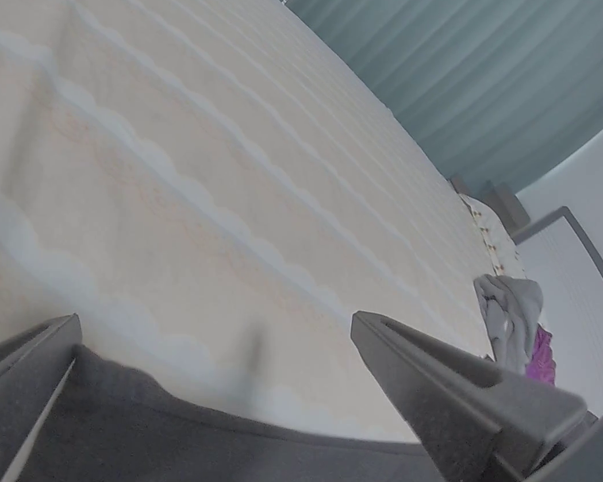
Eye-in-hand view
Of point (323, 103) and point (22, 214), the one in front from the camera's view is point (22, 214).
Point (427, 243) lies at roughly 48.1 cm from the camera.
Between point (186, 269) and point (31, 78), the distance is 12.6 cm.
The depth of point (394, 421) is 21.3 cm.
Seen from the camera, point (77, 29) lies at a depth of 12.6 cm.
